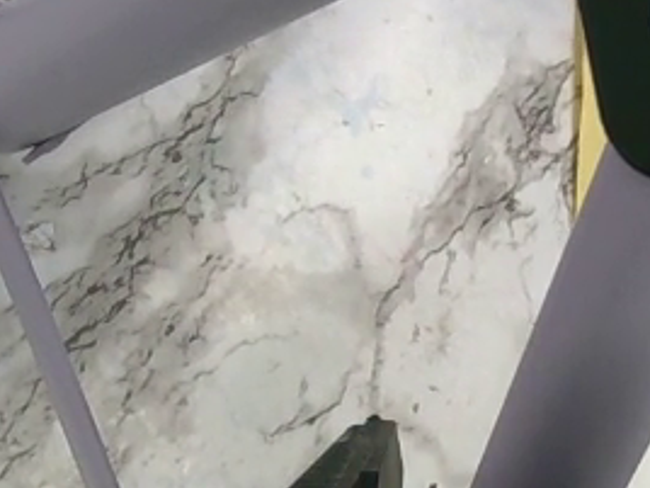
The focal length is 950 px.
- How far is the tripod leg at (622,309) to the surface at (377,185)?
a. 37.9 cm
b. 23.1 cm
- b
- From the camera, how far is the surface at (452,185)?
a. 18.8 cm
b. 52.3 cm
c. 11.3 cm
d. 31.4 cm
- d
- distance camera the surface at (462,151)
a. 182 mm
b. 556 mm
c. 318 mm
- c
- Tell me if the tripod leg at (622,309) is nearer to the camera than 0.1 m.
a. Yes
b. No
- a
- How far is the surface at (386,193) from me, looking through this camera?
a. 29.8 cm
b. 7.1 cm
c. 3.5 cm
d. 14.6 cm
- a
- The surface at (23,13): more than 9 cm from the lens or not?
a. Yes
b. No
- a
